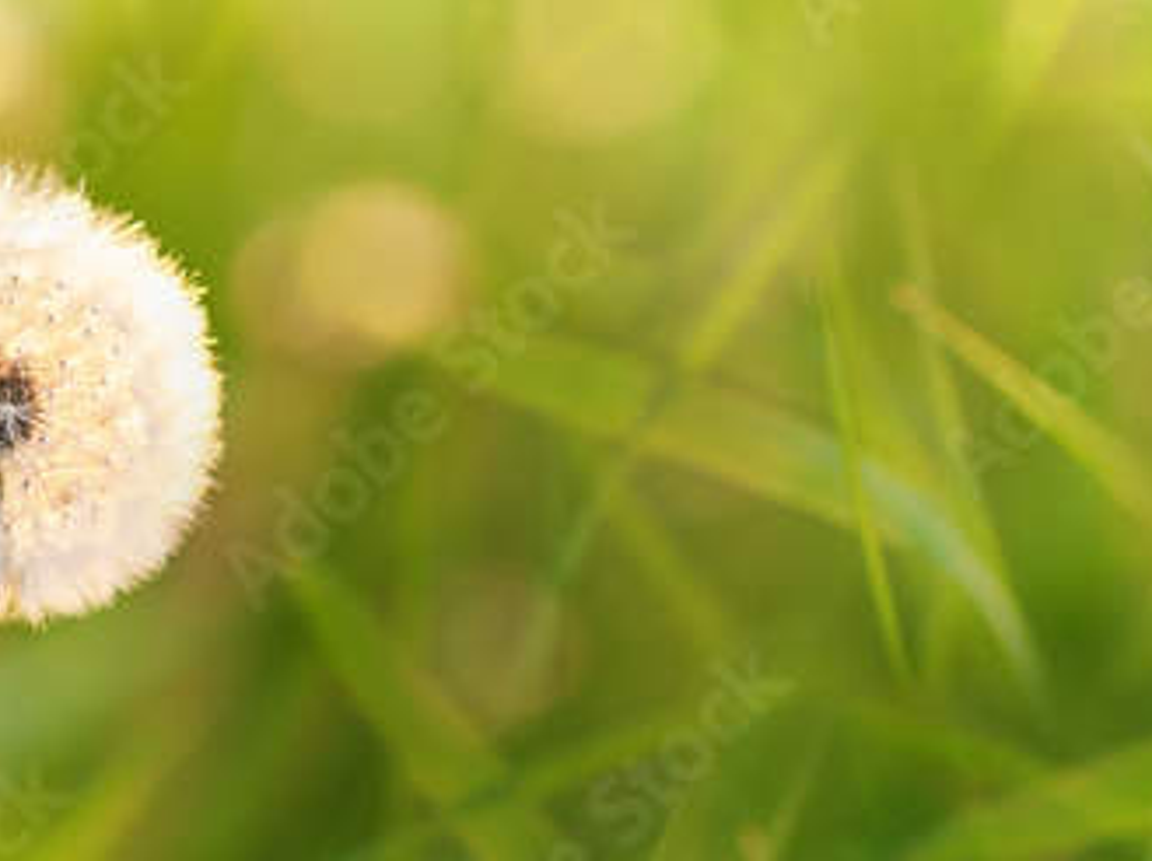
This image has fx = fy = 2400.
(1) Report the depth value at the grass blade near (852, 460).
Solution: about 24.4 cm
